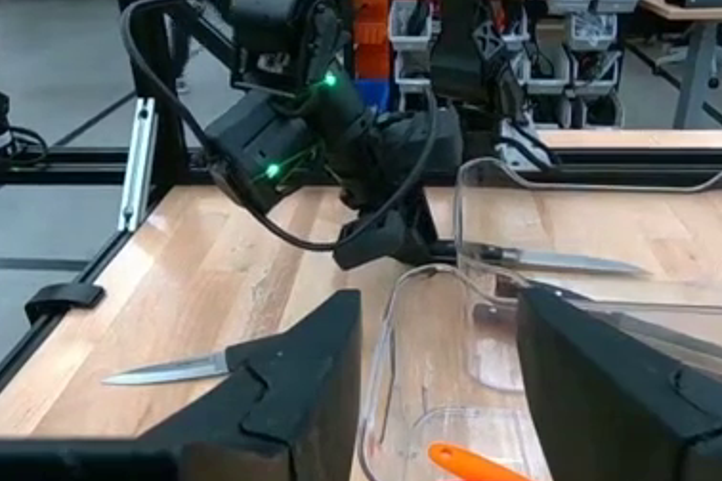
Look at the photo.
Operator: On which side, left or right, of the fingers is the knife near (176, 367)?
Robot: Left
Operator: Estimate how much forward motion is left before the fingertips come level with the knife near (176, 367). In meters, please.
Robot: 0.289 m
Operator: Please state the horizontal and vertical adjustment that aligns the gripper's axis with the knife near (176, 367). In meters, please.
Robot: Left by 0.163 m and down by 0.220 m
